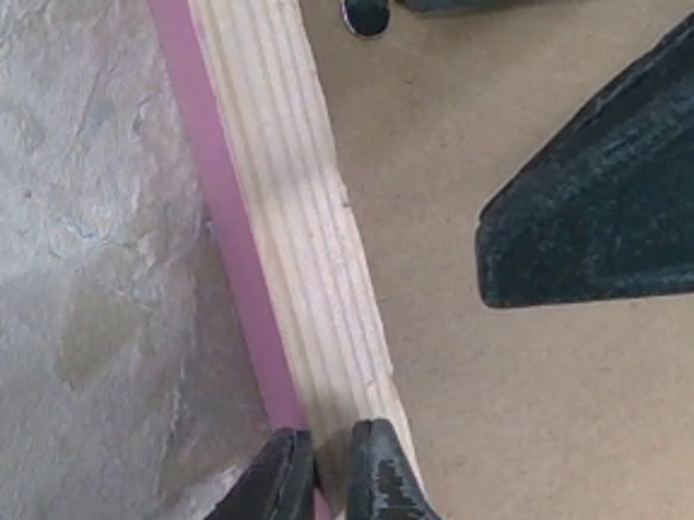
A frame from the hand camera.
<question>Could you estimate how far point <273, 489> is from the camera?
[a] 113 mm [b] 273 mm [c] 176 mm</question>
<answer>[a] 113 mm</answer>
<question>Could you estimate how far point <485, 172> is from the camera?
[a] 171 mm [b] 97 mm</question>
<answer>[a] 171 mm</answer>
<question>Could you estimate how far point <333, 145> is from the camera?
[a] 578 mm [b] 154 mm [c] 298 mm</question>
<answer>[b] 154 mm</answer>
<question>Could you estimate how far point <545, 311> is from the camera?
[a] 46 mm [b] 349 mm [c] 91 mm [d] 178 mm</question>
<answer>[d] 178 mm</answer>
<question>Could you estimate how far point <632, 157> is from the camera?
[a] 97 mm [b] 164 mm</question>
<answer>[a] 97 mm</answer>
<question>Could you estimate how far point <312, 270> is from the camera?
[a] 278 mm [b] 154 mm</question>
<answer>[b] 154 mm</answer>
